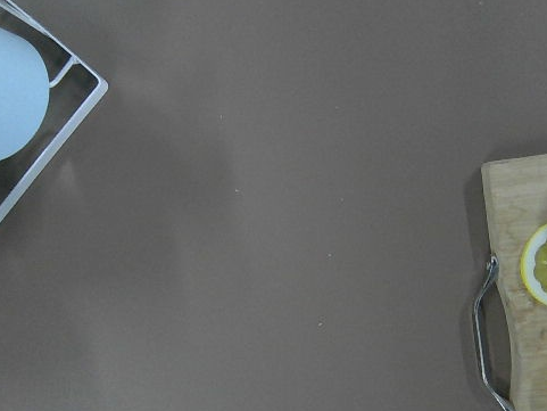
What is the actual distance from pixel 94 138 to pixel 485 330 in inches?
11.87

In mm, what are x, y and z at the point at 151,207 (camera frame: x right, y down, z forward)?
(-86, 2, 373)

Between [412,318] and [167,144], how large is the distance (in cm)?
20.8

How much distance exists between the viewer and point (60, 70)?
372 millimetres

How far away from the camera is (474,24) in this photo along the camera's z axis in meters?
0.36

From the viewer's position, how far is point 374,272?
14.31 inches

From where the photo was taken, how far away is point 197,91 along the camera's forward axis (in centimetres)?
37.1

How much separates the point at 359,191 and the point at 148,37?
0.599 feet

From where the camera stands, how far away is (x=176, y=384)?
37.2 cm

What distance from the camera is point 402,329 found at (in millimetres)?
362

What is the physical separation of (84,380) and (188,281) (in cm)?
10.6

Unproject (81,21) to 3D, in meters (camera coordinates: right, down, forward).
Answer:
(-0.136, -0.130, 0.376)

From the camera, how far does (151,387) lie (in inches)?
14.68

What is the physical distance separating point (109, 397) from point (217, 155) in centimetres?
19.1

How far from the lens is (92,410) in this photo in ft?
1.23

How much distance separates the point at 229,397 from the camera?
1.212 ft

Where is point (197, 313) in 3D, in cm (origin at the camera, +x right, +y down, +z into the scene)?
(-5.4, 7.7, 37.1)
